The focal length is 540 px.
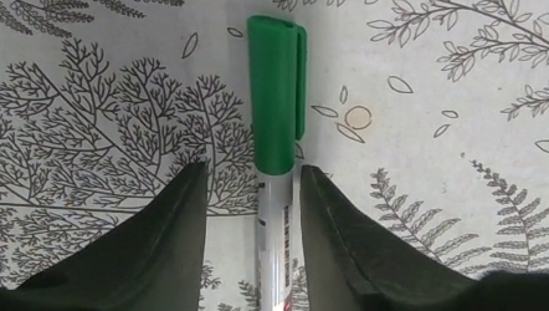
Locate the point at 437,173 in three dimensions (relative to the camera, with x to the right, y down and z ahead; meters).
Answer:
(0.048, 0.005, 0.159)

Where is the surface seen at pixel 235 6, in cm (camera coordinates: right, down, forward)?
(-1.0, -3.6, 12.6)

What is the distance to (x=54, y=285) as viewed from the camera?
69 mm

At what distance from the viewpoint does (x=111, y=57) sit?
0.429 feet

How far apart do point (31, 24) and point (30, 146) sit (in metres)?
0.035

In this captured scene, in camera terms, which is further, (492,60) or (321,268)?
(492,60)

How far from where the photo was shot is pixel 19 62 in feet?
0.425

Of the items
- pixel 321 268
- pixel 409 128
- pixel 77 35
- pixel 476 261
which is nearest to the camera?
pixel 321 268

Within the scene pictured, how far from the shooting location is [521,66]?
14.2 centimetres

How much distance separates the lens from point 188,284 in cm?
10.9

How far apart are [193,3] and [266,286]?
0.089 m

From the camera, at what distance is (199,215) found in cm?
12.6

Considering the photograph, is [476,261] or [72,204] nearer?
[72,204]

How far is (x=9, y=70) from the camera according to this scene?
130mm

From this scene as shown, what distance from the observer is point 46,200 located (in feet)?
0.500

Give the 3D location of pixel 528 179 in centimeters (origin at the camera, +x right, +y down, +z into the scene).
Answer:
(7.6, 0.7, 16.3)

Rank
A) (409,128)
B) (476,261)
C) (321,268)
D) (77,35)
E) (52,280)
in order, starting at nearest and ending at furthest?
1. (52,280)
2. (321,268)
3. (77,35)
4. (409,128)
5. (476,261)

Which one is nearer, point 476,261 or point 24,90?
point 24,90

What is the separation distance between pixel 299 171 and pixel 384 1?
52 mm

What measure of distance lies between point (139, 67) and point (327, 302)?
0.247 feet

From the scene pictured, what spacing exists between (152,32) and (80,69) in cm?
2.1

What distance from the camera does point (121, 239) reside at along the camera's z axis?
0.299ft

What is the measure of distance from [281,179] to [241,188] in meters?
0.015
